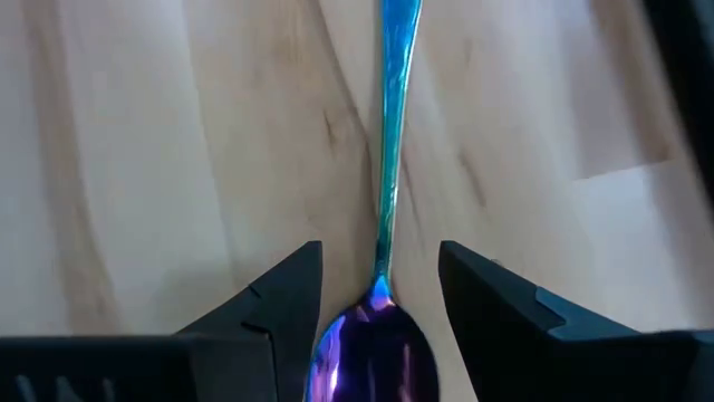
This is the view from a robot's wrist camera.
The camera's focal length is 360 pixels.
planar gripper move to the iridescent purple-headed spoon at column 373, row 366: Left by 5 mm / down by 38 mm.
